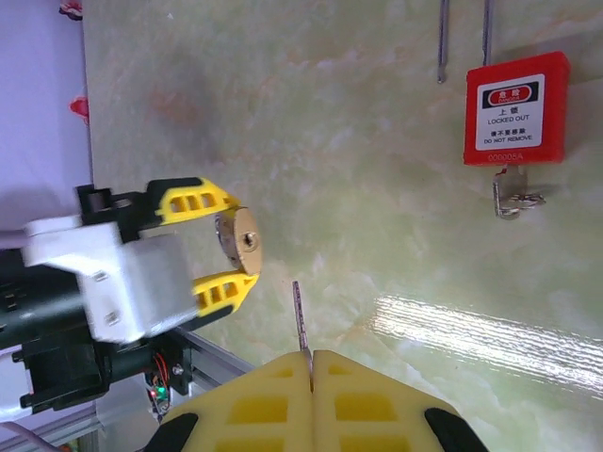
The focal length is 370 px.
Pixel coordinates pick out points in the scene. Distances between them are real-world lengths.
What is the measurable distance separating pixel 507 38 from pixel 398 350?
18.7 centimetres

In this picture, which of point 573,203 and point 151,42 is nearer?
point 573,203

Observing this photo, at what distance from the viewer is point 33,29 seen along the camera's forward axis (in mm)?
640

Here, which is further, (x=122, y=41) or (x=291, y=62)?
(x=122, y=41)

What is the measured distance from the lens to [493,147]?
16.8cm

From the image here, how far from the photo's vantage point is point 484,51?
184 millimetres

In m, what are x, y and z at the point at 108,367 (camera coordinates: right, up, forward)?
(-0.235, -0.170, 0.437)

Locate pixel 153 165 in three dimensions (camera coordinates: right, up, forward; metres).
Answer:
(-0.192, 0.078, 0.465)

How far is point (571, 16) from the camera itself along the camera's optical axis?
0.527 feet

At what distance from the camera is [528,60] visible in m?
0.156

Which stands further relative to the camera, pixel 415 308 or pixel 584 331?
pixel 415 308

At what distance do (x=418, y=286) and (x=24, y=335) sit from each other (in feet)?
0.735

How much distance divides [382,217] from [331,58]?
11.7cm

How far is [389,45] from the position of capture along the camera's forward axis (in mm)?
223

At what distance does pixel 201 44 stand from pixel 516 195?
0.326 meters

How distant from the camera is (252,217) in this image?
0.253 m

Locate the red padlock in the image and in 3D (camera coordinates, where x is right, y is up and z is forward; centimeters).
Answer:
(515, 108), at (9.3, 5.2, 16.1)

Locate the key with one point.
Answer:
(300, 315)

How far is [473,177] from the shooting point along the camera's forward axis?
0.641 ft
